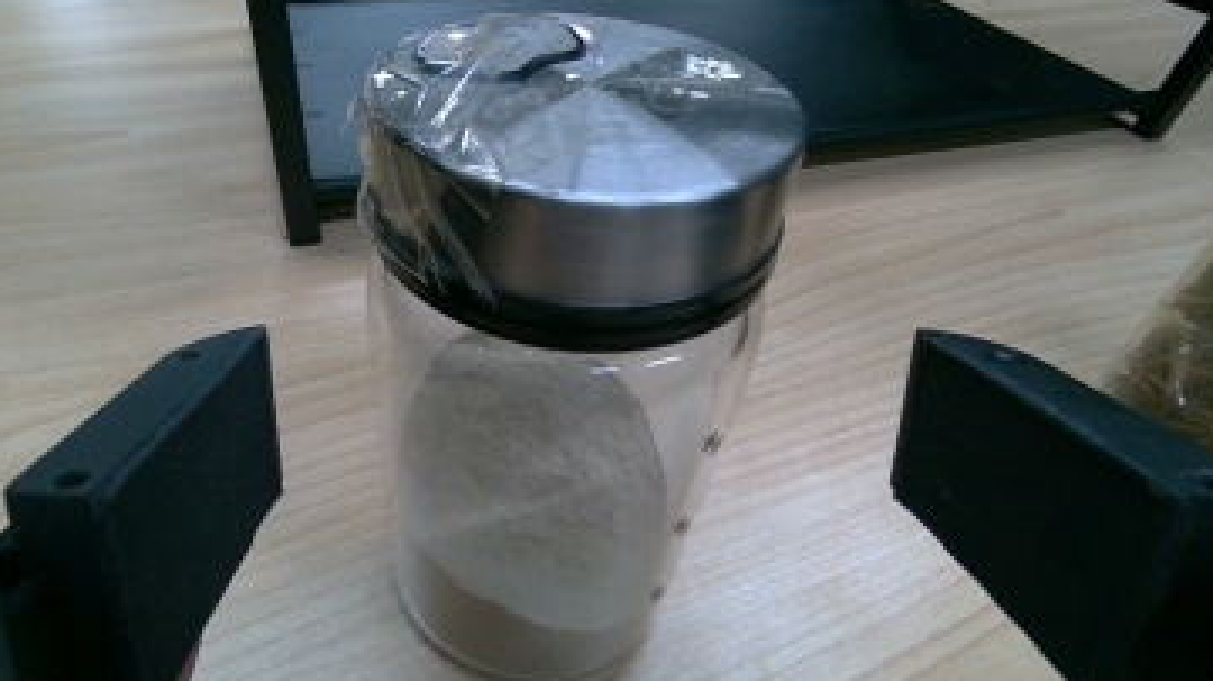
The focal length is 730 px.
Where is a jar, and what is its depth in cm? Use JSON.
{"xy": [584, 139], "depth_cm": 8.1}
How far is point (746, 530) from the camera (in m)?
0.169
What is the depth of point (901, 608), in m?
0.157
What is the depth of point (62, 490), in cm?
6.0
